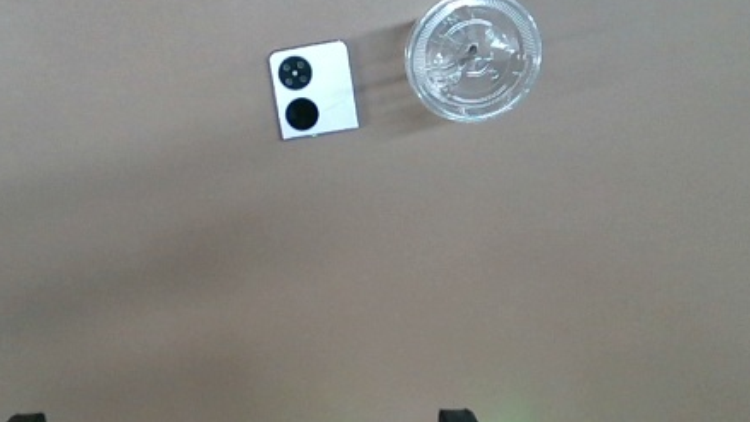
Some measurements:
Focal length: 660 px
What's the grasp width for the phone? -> 7.7 cm
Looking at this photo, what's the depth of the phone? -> 63.7 cm
